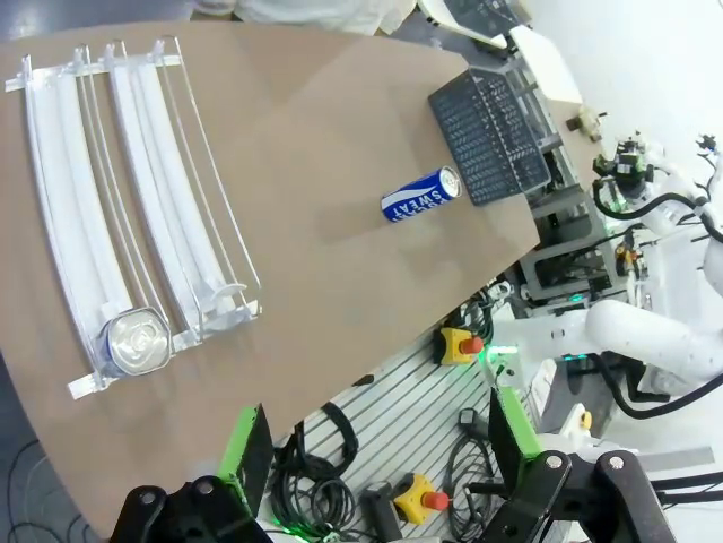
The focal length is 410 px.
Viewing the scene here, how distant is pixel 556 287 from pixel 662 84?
2247 millimetres

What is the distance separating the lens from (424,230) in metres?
0.749

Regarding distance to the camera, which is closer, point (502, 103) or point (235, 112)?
point (235, 112)

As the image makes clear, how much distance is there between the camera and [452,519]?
2.795 feet

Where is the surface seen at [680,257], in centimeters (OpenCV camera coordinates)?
(205.3, -23.3, 214.3)

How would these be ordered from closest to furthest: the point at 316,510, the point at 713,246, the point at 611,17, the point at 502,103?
the point at 316,510 → the point at 713,246 → the point at 502,103 → the point at 611,17

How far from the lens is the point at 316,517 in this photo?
1.947 feet

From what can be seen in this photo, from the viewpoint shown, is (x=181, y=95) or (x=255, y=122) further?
(x=255, y=122)

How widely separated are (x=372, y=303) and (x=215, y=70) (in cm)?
42.6

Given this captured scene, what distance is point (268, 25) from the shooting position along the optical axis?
58.6 cm

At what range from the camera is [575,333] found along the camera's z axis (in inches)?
34.55

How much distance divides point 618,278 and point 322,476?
2.475 metres

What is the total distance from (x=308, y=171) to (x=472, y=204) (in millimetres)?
443

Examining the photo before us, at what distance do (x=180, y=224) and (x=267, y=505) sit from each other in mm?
445

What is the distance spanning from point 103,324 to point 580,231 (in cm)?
304.0

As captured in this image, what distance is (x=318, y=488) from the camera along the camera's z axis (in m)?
0.615

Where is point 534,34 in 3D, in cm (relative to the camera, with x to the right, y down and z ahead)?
(123.8, -193.1, 246.0)

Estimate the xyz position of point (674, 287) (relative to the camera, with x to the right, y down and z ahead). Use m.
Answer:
(1.962, -0.031, 2.114)

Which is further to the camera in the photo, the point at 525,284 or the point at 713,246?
the point at 525,284

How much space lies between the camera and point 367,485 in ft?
2.374

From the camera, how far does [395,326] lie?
65.5 cm

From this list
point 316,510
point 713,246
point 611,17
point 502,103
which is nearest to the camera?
point 316,510

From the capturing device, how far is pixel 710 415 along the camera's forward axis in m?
2.258
